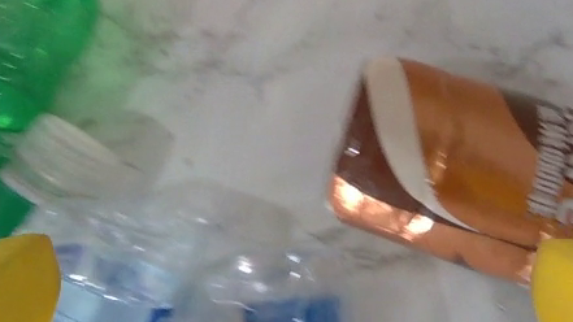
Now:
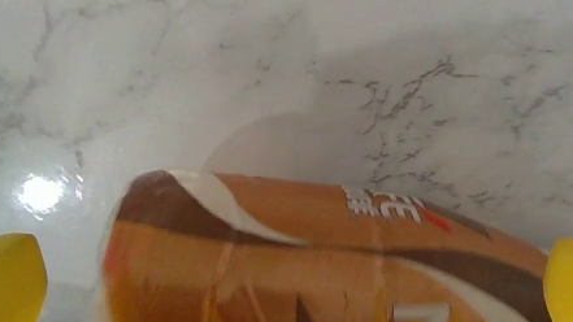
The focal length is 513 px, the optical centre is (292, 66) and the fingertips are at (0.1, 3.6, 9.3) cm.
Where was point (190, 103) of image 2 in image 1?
[349, 56]
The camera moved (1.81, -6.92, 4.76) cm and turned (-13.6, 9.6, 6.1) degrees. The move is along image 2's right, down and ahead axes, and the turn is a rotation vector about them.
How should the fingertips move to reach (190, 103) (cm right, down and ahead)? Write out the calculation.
In image 1: (349, 56)
Lens distortion: small
With the camera's turn undone = (349, 56) rotated by (13.6, -9.6, -6.1) degrees = (255, -70)
Shift in y = -70 - 103 = -173 px
Pixels from centre = -70 - 66 = -136 px
Depth = (focal length * move down - pixels from centre * move ahead) / shift = (513 * (-6.92) - (-136) * 4.76) / (-173) = (-3549.96 - (-647.36)) / (-173) = -2902.6 / (-173) = 16.8 cm
Right of the camera = (x - centre x) * depth / focal length = (190 - 292) * 16.8 / 513 = -3.3 cm
Down from the camera = (y - centre y) * depth / focal length = (103 - 66) * 16.8 / 513 = 1.2 cm
Offset = (right, down, depth) - fingertips = (-3.3, 1.2, 16.8) - (0.1, 3.6, 9.3) = (-3.4, -2.4, 7.5) cm
Between the fingers? no
